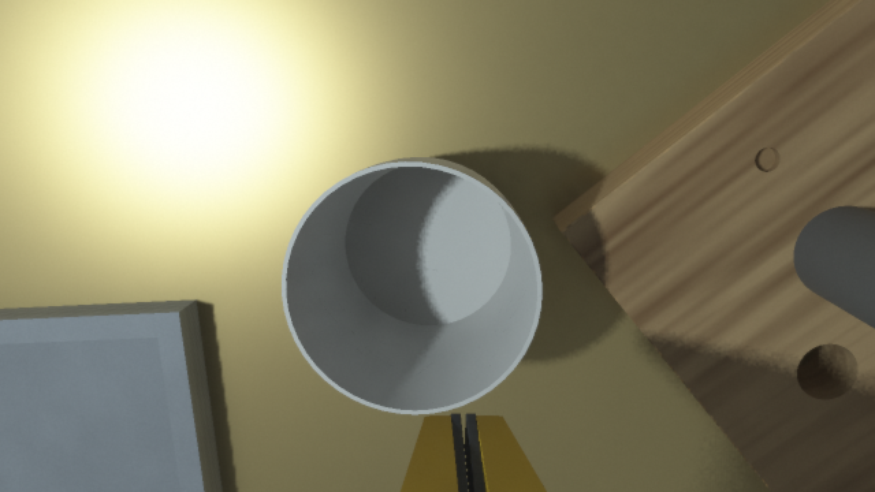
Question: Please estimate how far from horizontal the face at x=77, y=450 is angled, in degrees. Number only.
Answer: 0

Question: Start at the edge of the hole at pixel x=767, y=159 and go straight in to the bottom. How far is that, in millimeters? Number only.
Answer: 3

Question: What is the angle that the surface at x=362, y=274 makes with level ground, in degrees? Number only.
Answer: 0

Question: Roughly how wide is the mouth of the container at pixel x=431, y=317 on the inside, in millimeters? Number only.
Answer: 59

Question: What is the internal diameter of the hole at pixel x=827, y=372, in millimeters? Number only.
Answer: 16

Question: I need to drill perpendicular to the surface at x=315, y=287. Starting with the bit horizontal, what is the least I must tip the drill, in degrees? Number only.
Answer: 4

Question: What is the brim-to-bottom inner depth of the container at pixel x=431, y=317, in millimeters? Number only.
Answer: 53

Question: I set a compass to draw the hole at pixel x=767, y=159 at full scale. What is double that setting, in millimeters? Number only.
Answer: 6

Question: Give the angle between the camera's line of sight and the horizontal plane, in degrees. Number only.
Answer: 78

